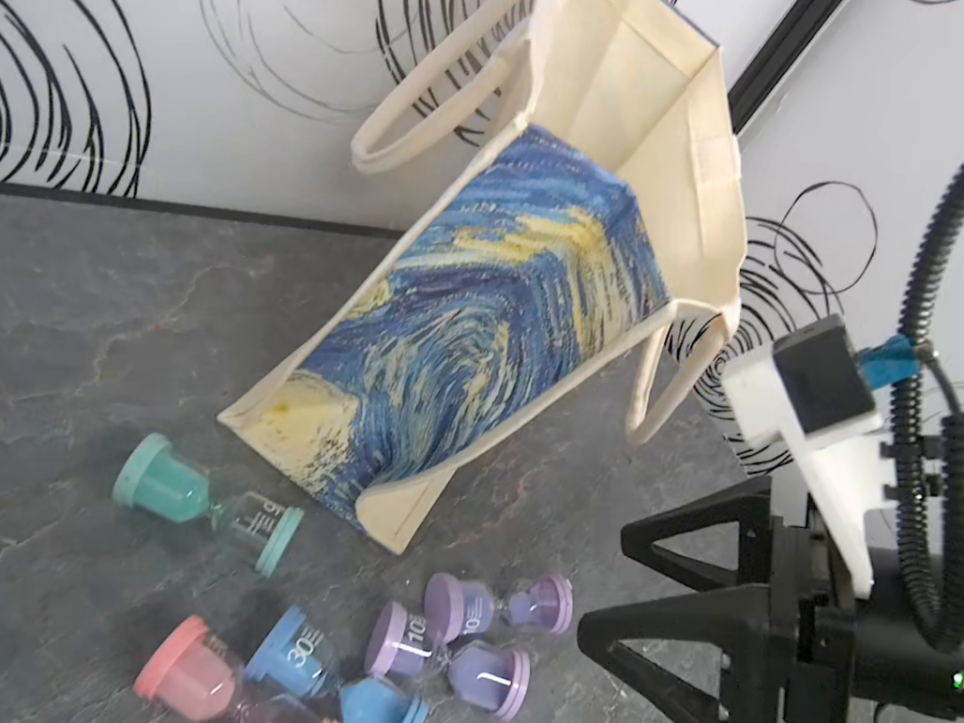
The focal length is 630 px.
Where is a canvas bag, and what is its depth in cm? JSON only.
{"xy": [601, 75], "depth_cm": 53.4}
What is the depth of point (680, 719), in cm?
24.6
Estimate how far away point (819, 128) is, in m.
0.72
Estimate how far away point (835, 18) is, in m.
0.70
